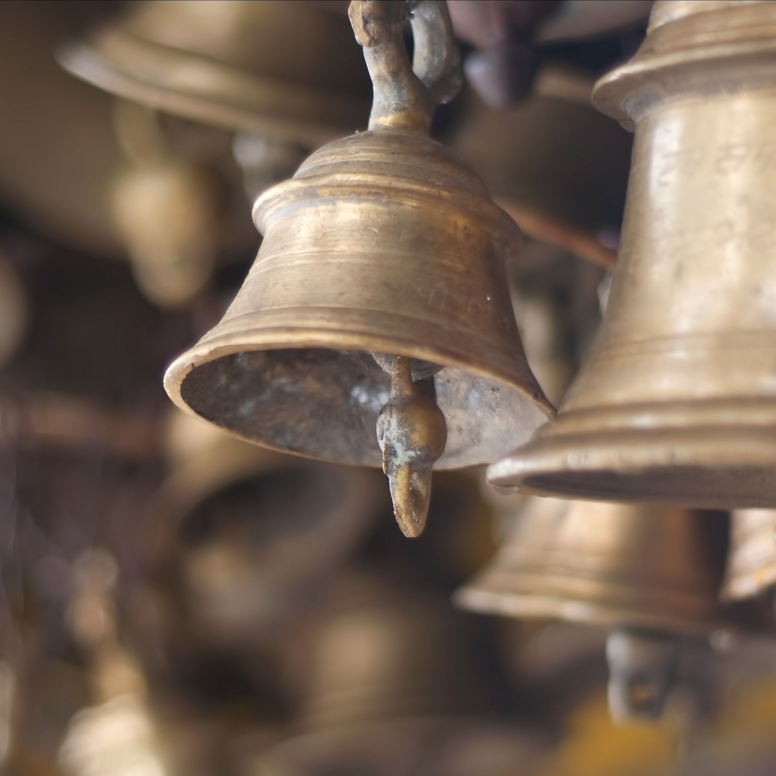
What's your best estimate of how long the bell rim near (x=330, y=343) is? ~9 centimeters
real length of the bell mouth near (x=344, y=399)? ~11 centimeters
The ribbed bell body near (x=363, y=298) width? ~9 centimeters
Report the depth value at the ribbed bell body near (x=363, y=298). ~56 centimeters
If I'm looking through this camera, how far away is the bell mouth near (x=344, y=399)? ~63 centimeters
